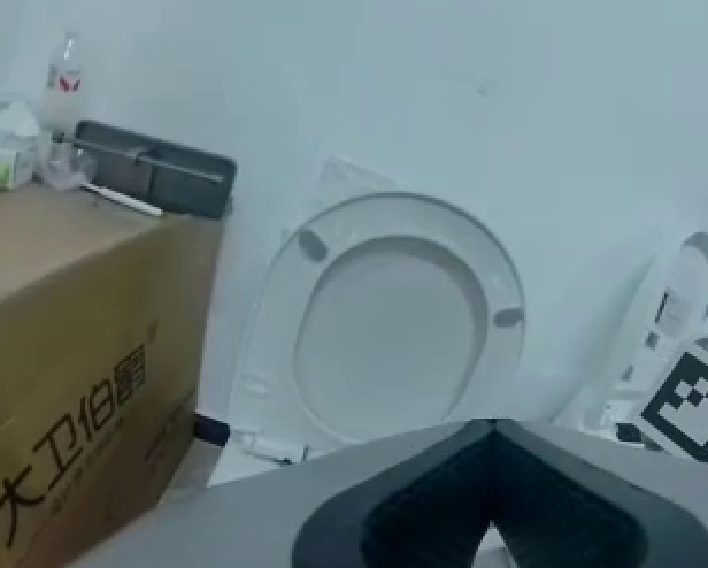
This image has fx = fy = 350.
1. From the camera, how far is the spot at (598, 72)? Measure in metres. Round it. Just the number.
0.55
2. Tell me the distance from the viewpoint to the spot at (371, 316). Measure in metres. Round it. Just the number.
0.46
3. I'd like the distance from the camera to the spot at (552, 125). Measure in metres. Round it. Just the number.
0.60
